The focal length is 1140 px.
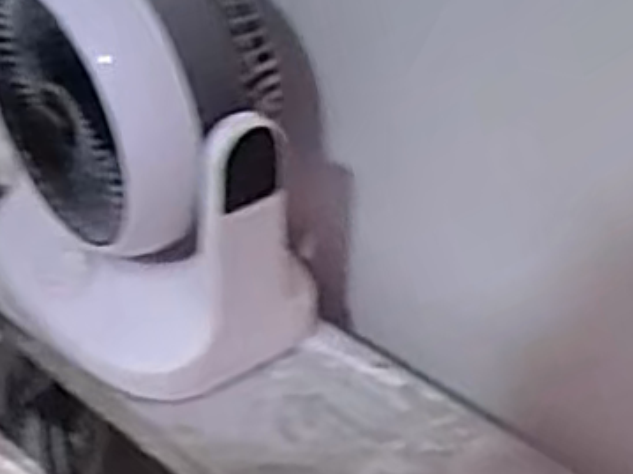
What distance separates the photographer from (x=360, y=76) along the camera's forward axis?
706mm

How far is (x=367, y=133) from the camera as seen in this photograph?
0.760 meters

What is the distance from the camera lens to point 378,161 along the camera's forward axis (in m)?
0.784

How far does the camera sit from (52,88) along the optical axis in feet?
2.288

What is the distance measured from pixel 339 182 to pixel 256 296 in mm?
101

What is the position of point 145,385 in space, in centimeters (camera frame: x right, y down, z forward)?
(-11.5, 10.0, 76.0)

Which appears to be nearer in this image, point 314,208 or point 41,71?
point 41,71

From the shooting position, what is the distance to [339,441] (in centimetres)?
73.5

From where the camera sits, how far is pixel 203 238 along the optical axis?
0.755 meters

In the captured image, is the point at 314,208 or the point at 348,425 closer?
the point at 348,425

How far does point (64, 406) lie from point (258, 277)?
0.560 meters

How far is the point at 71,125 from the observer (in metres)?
0.717

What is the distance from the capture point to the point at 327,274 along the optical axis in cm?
91.3

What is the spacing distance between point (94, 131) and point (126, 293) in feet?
0.485

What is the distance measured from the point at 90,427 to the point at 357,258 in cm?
50.0

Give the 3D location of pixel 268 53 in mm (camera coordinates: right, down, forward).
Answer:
(-30, -112, 709)

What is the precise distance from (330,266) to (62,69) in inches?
12.09

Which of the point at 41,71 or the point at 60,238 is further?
the point at 60,238

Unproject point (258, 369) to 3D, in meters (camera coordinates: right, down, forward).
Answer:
(-0.040, 0.091, 0.780)

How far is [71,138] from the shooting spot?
0.728 m
